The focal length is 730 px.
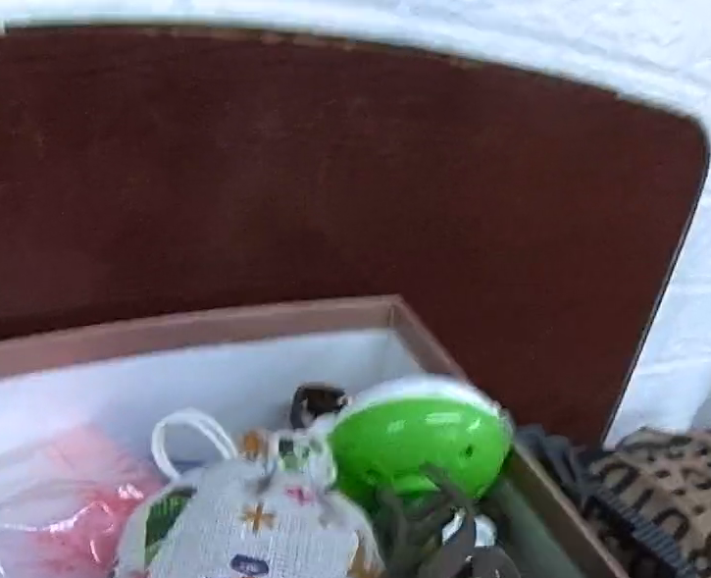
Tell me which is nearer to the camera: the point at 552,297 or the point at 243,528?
the point at 243,528

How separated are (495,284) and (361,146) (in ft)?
0.364

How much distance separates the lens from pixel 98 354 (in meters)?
0.281

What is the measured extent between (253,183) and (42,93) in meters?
0.093

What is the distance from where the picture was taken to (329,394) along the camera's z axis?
315 millimetres

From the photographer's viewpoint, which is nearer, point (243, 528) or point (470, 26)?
point (243, 528)

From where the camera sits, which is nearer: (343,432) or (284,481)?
(284,481)

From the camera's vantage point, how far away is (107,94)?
0.249 meters

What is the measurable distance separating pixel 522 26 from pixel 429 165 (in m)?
0.099

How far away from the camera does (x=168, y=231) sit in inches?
11.11

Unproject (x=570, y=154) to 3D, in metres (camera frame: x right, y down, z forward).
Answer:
(0.103, -0.069, 0.349)

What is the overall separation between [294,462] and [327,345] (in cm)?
12.9

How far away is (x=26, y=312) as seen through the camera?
269mm

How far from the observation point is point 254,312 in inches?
12.00

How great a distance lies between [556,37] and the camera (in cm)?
36.3

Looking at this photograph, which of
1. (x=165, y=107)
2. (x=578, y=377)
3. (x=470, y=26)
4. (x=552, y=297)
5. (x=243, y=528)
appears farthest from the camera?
(x=578, y=377)

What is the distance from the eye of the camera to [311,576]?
16.0 centimetres

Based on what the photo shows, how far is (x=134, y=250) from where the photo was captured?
28.0 cm

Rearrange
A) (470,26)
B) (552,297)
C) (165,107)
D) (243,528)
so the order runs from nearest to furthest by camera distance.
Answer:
(243,528) < (165,107) < (470,26) < (552,297)

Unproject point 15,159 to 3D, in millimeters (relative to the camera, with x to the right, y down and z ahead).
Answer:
(-124, -51, 243)

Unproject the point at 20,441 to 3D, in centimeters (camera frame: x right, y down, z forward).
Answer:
(-14.0, 5.4, 27.5)

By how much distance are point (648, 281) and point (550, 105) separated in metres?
0.148

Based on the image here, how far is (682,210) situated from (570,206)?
8.9cm
